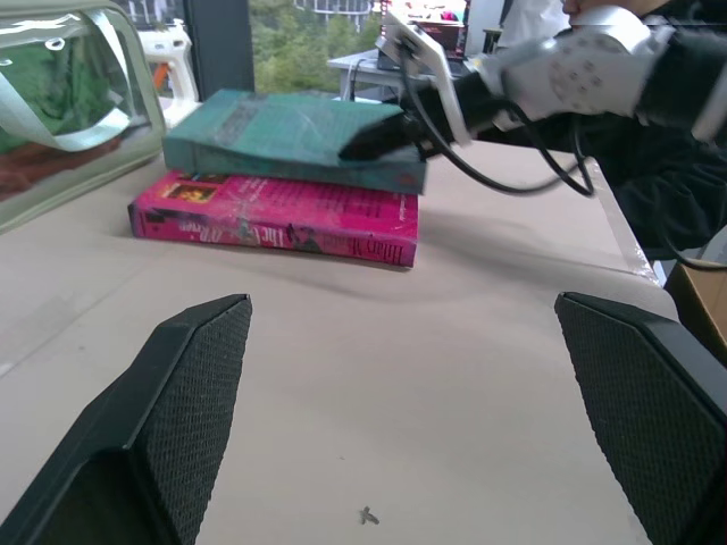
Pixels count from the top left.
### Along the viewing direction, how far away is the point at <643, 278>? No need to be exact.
Approximately 36 centimetres.

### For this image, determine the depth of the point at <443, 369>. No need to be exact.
Its depth is about 26 centimetres.

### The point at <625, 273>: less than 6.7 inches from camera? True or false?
False.

